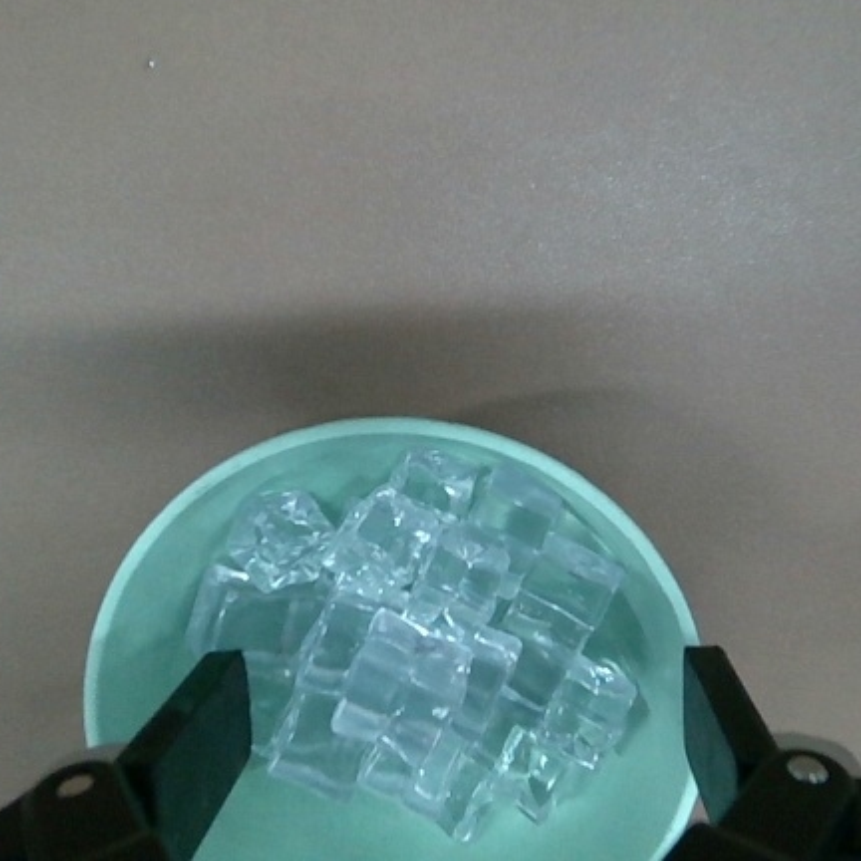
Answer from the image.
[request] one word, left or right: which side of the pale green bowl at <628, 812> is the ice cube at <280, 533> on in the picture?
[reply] Left.
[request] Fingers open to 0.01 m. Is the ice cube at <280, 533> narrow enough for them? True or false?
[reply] False.
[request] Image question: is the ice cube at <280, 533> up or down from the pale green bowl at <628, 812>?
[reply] Up.
